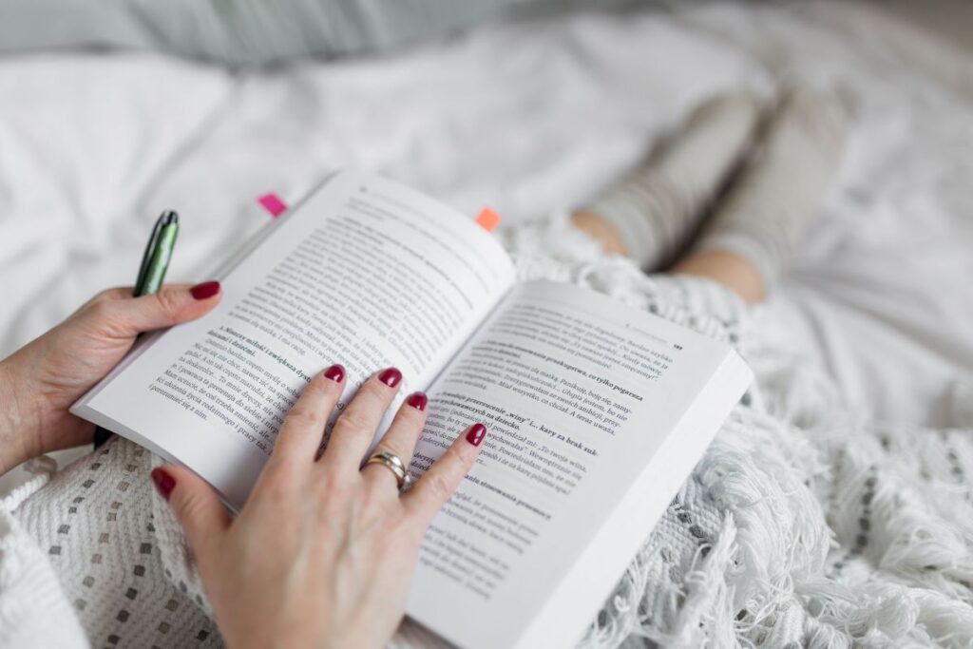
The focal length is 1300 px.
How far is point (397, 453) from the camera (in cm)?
58.8
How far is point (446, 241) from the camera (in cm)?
67.2
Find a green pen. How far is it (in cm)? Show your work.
Location: (151, 274)
Edge pixels: (96, 447), (170, 209)
Size in the image = √((170 − 96)² + (447 − 209)²) = 249 px
Real size ≈ 12.5 cm
Depth = focal length × real size / size in the image = 1300 × 12.5 / 249 = 65.3 cm
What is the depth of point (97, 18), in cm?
86.8
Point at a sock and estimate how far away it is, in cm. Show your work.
Location: (781, 181)
Edge pixels: (742, 257), (829, 89)
Size in the image = √((829 − 742)² + (257 − 89)²) = 189 px
Real size ≈ 13.5 cm
Depth = focal length × real size / size in the image = 1300 × 13.5 / 189 = 92.9 cm
